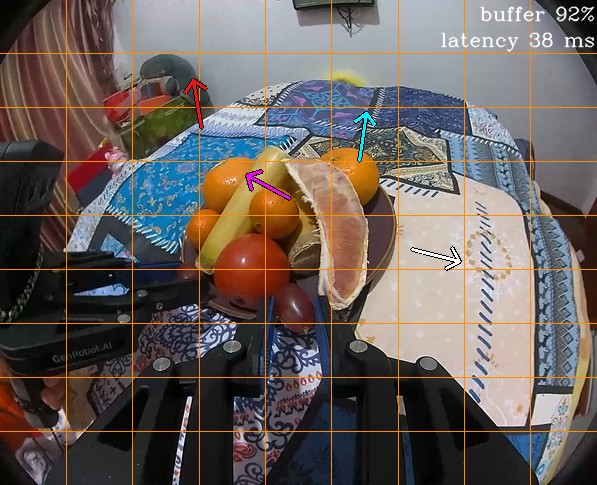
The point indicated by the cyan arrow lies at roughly 39.1 centimetres from the camera.
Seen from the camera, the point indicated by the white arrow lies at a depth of 15.6 centimetres.
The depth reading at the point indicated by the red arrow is 109.7 centimetres.
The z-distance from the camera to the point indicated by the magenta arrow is 17.0 centimetres.
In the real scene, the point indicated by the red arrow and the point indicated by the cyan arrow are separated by 132.9 centimetres, point to point.
